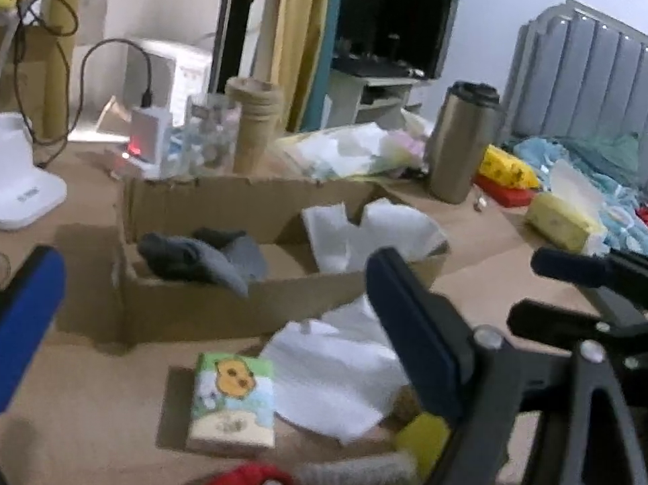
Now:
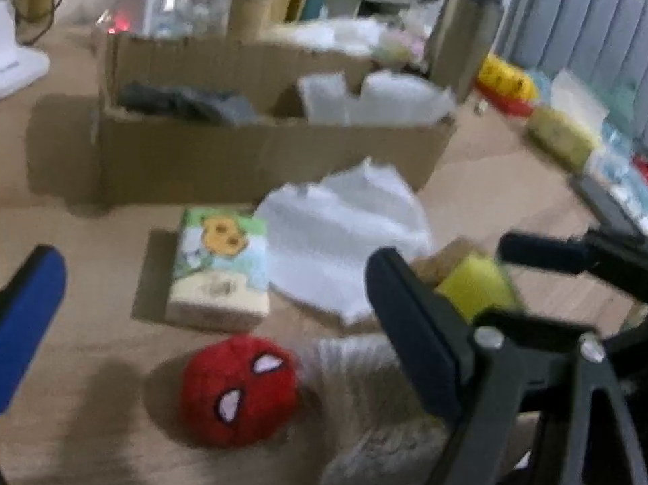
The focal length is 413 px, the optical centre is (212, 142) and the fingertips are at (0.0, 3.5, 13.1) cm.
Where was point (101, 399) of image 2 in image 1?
out of view
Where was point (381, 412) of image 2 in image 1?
out of view
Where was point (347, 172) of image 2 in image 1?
[347, 306]
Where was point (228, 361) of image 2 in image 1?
out of view
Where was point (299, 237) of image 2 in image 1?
[302, 371]
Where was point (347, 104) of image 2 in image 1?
[348, 234]
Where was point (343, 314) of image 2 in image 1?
[340, 437]
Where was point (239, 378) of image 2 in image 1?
out of view
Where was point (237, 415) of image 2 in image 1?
out of view
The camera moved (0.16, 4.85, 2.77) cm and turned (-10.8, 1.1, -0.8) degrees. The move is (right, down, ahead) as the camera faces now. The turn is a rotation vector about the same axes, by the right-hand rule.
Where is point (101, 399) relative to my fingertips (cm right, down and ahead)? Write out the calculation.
Match in image 1: out of view, so can't triangulate
Depth ≈ 14.6 cm
Right of the camera ≈ -4.7 cm
Down from the camera ≈ 10.9 cm
From the fingertips = (right, down, depth) - fingertips = (-4.7, 10.9, 14.6) - (0.0, 3.5, 13.1) = (-4.7, 7.4, 1.5) cm
Is that point where the fingertips would close? no
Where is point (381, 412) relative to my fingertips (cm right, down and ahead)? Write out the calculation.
Match in image 1: out of view, so can't triangulate
Depth ≈ 12.7 cm
Right of the camera ≈ 6.7 cm
Down from the camera ≈ 10.7 cm
From the fingertips = (right, down, depth) - fingertips = (6.7, 10.7, 12.7) - (0.0, 3.5, 13.1) = (6.7, 7.2, -0.4) cm
Is that point where the fingertips would close? no
